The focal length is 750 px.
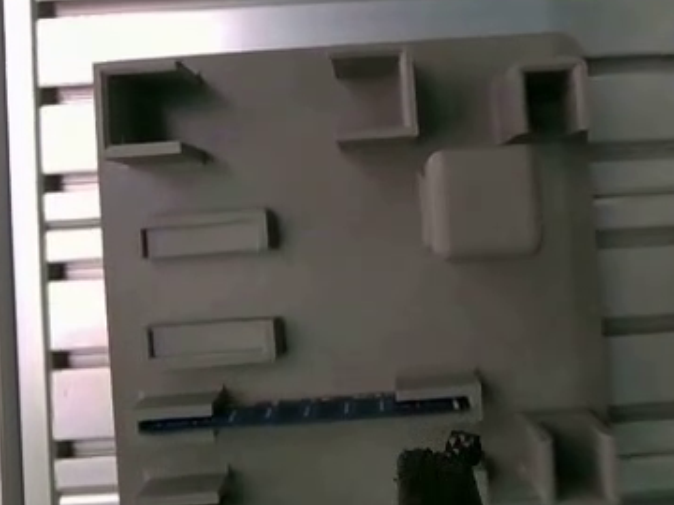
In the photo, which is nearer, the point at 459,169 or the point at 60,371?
the point at 459,169

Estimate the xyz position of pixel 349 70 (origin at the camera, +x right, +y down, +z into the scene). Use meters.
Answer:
(0.005, -0.077, 0.308)

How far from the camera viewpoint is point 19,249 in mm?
342

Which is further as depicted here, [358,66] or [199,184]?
[199,184]

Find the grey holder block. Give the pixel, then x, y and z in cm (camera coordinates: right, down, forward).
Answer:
(356, 275), at (0.9, 1.0, 32.8)

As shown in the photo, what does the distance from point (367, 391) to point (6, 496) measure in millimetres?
168

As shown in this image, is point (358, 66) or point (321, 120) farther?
point (321, 120)

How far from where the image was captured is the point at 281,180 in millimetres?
328

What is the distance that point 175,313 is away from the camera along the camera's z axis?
1.093 ft

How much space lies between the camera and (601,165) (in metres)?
0.33

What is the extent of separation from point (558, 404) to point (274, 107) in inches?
7.15

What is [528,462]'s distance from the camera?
0.32m

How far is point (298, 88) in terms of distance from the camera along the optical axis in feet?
1.07

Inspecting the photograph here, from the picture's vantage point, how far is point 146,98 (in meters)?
0.33

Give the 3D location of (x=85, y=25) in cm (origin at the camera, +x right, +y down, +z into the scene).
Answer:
(-11.4, -10.3, 33.6)

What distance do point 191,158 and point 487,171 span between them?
0.16 meters

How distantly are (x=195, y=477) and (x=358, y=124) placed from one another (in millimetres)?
168

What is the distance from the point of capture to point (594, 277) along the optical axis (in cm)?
32.5
